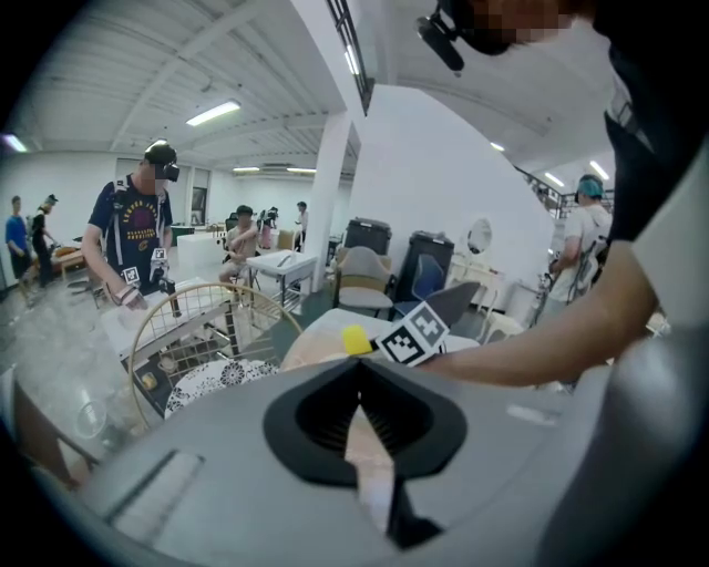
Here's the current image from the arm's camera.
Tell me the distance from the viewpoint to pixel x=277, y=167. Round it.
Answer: 13 ft
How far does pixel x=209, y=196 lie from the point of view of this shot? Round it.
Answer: 13 ft
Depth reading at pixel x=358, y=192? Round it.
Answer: 8 ft
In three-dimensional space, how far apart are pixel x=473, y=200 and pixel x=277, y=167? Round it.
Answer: 16 ft
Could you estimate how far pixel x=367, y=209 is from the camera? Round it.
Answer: 9 ft
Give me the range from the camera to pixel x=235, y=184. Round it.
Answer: 15 ft
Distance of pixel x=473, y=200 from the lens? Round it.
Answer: 7 ft
